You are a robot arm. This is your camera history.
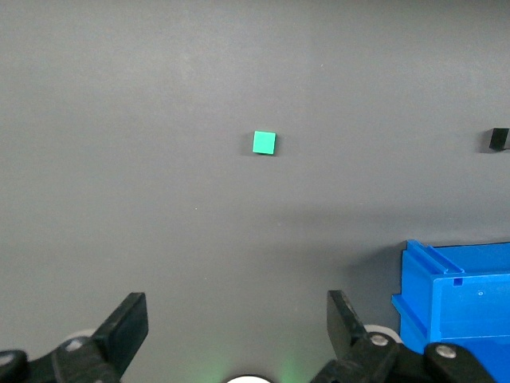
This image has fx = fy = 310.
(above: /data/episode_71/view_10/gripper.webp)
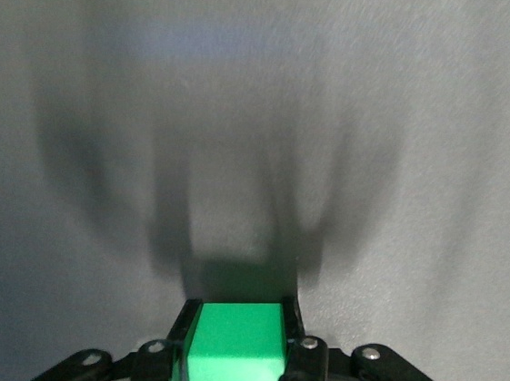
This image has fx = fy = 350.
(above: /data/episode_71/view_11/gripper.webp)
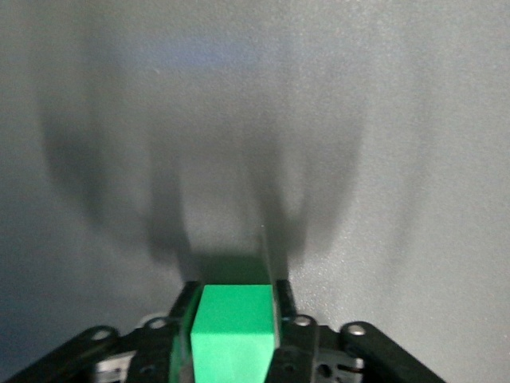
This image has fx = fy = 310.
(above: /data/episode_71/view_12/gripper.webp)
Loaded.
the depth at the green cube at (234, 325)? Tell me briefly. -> Looks like 5.1 inches.
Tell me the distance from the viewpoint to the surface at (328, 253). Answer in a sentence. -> It's about 5.8 inches away.
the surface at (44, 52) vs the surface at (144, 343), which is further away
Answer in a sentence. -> My answer is the surface at (44, 52).
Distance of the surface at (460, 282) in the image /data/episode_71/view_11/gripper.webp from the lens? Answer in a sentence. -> That's 5.4 inches.
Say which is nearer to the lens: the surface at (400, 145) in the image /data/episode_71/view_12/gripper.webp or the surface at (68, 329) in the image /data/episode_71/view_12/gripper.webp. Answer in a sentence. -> It's the surface at (400, 145) in the image /data/episode_71/view_12/gripper.webp.
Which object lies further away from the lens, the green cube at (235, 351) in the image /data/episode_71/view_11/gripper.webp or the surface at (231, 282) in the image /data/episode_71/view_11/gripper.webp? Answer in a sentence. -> The surface at (231, 282) in the image /data/episode_71/view_11/gripper.webp is further away.
